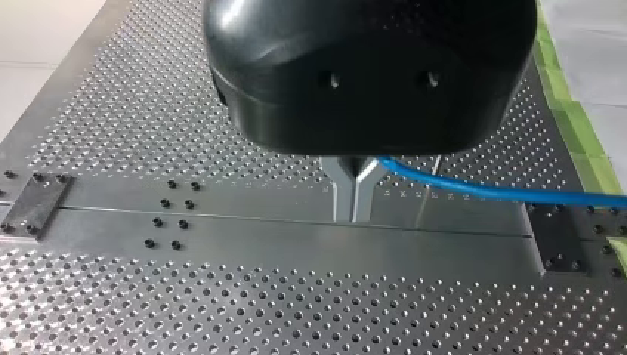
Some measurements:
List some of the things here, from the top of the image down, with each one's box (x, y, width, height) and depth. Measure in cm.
green tape: [534, 3, 87, 191], 60.7 cm
black metal bracket: [525, 204, 64, 70], 52.1 cm

